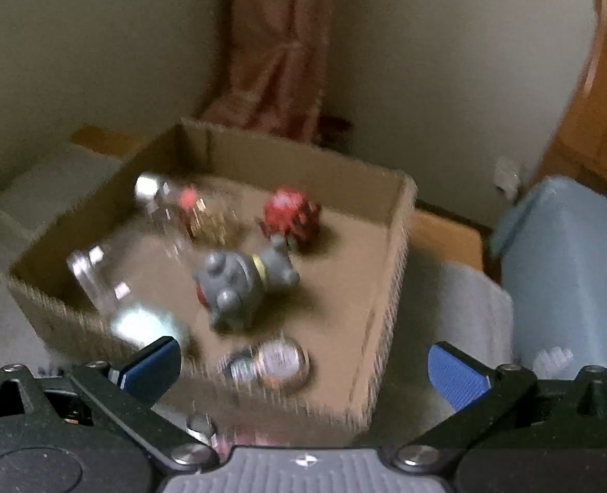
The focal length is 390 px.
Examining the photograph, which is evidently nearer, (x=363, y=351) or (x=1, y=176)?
(x=363, y=351)

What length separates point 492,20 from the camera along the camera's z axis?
833 mm

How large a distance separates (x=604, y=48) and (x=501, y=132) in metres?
0.443

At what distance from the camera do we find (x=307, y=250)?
0.348 metres

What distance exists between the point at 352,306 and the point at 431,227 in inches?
6.69

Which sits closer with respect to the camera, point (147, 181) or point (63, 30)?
point (147, 181)

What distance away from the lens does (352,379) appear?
258 millimetres

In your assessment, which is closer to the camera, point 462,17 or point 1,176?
point 1,176

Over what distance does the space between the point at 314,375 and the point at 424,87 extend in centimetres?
101.9

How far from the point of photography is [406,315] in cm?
32.8

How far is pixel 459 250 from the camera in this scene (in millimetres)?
402

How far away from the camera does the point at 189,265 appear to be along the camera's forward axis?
312 millimetres

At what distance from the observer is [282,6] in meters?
0.712

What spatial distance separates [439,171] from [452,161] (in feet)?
0.186

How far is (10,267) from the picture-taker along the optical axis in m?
0.205

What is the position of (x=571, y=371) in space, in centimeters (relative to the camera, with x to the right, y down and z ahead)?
(44.4, 20.5, 50.3)

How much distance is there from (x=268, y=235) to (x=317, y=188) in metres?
0.076

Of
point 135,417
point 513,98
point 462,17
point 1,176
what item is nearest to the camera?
point 135,417

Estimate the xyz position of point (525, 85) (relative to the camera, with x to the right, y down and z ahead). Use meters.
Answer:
(0.639, -0.470, 0.913)

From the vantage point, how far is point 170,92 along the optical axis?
2.442ft

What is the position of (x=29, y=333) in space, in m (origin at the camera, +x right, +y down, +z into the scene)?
(-0.226, 0.070, 0.254)

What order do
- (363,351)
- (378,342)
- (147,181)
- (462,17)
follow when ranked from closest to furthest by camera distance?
(378,342) → (363,351) → (147,181) → (462,17)

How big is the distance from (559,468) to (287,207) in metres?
0.308
